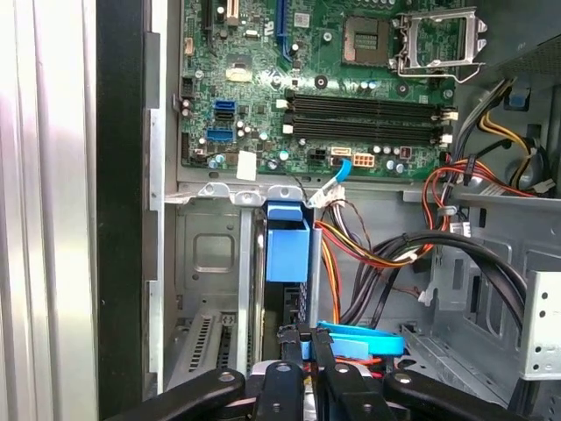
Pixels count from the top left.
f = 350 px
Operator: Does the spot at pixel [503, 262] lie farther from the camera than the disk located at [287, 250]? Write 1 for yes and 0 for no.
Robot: 1
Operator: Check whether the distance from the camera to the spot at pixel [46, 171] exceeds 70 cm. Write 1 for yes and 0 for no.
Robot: 0
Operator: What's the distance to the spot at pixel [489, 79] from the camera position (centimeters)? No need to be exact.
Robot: 31 cm or so.
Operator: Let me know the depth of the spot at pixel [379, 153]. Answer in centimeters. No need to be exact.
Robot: Maybe 32 cm.
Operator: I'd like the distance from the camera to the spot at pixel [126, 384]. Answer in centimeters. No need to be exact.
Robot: 16 cm from the camera.
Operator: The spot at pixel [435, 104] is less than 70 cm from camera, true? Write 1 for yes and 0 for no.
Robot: 1
